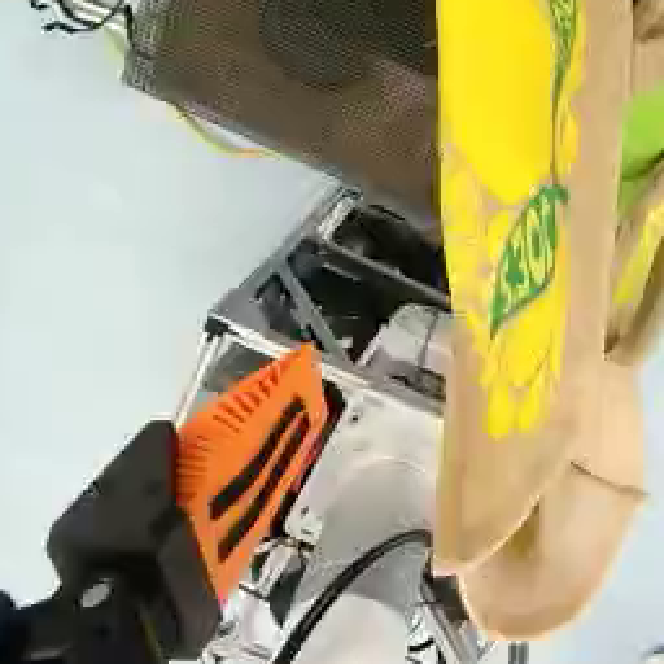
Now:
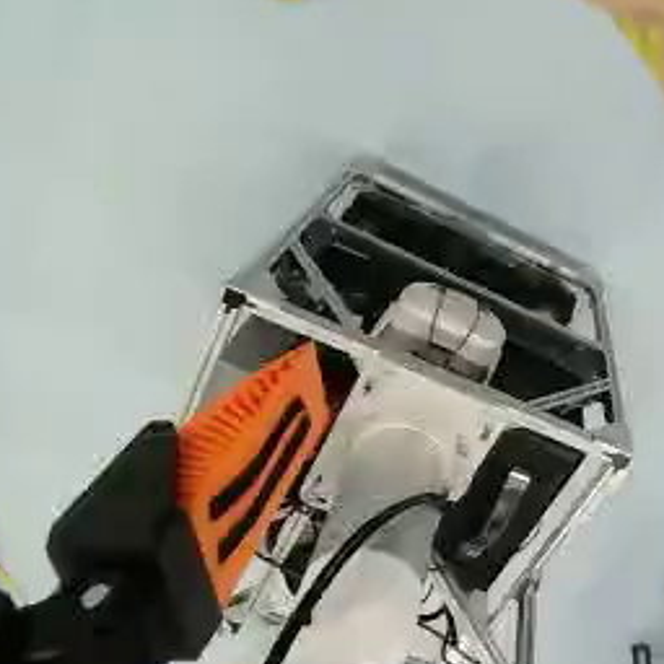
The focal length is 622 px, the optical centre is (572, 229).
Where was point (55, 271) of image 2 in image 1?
[43, 397]
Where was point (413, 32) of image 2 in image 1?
hidden
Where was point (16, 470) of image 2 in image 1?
[14, 571]
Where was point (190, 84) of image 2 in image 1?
[162, 232]
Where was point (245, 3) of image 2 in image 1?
[210, 161]
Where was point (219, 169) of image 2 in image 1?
[192, 305]
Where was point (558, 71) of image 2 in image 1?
hidden
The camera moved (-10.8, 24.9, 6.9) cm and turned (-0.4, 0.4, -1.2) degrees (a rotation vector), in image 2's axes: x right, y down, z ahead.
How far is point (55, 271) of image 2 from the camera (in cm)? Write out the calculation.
Same point in image 1: (43, 397)
Lens distortion: small
With the camera's turn undone = (43, 397) rotated by (0.4, -0.4, 1.2) degrees = (33, 382)
Parallax in y = 382 - 271 = 111 px
Pixels from centre = 382 - 229 = 153 px
Depth = (focal length * move down - pixels from centre * move ahead) / parallax = (622 * 24.9 - 153 * 6.9) / 111 = (15487.8 - 1055.7) / 111 = 14432.1 / 111 = 130.0 cm
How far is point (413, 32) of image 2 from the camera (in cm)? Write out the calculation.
Same point in image 1: hidden, so can't triangulate
Depth by eye ≈ 112.2 cm
